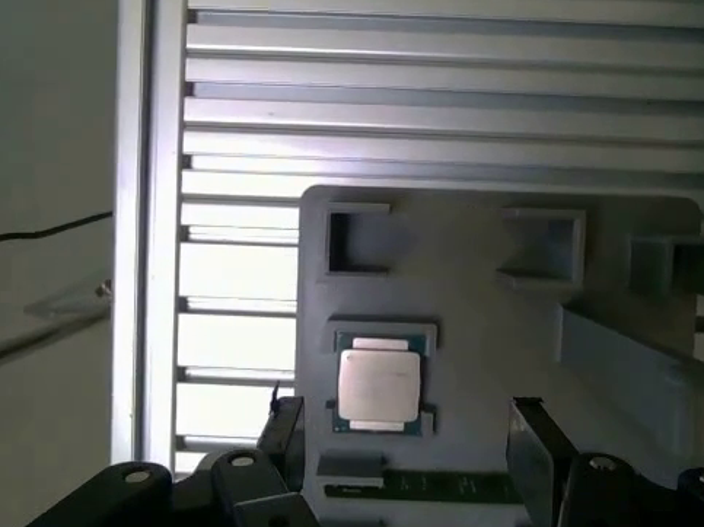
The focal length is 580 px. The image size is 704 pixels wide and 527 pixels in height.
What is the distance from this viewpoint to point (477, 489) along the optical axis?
30.7 centimetres

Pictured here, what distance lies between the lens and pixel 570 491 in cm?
10.2

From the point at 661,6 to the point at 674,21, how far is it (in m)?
0.01

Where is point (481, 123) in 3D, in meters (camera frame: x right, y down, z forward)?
(0.071, -0.077, 0.312)

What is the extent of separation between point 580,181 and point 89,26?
1.14 m

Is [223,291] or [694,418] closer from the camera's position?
[694,418]

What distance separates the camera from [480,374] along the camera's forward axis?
31.6cm

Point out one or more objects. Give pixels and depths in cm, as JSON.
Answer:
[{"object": "cpu", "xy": [379, 383], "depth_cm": 30.3}, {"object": "tray", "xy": [478, 322], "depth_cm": 31.4}]

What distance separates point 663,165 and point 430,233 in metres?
0.14

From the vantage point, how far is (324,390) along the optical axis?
0.32 meters

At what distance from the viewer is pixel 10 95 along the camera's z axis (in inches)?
45.48

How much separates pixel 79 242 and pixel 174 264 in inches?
38.11

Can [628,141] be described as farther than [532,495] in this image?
Yes

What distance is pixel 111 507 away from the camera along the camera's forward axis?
0.09 m

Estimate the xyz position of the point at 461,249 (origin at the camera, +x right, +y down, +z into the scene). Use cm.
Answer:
(5.9, -0.8, 31.1)

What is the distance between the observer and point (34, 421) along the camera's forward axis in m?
1.22

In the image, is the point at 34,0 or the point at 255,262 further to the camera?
the point at 34,0

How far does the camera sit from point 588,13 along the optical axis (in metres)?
0.30
